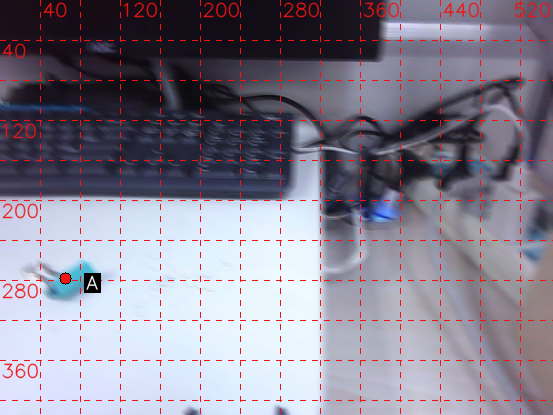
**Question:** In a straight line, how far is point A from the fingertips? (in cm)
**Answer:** 21.6

